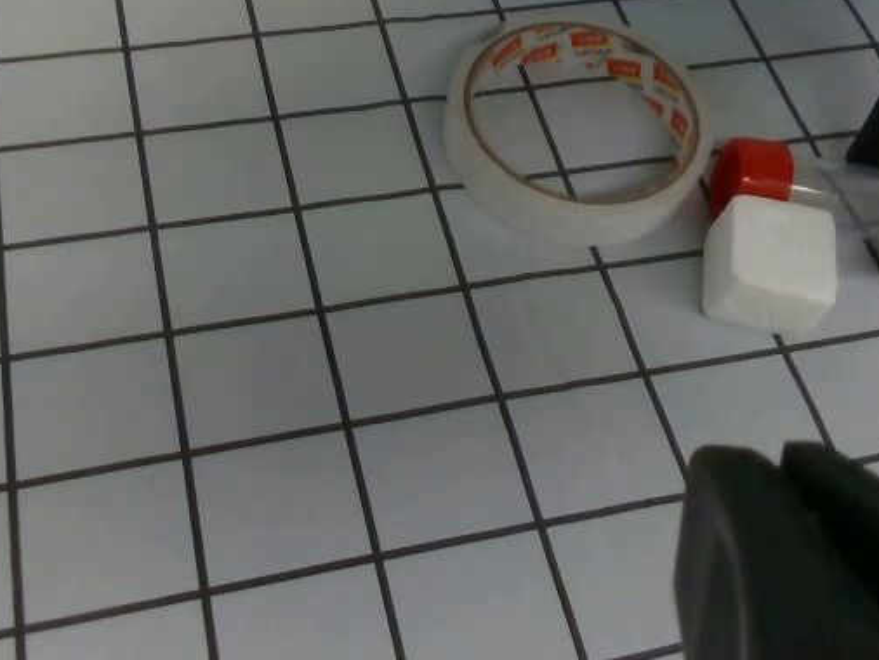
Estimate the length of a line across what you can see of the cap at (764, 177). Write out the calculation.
Physical size ≈ 2.7 cm
Opposite edges: (713, 177), (793, 177)
Size in the image = 793 - 713 = 80 px
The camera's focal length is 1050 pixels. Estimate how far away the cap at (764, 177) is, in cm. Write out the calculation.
Depth = focal length * physical size / size in the image = 1050 * 2.7 / 80 = 35.4 cm
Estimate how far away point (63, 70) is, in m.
0.402
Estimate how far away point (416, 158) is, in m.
0.394
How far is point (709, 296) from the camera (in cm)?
36.2
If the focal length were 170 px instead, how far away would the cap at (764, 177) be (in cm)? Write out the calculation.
Depth = focal length * physical size / size in the image = 170 * 2.7 / 80 = 5.7 cm
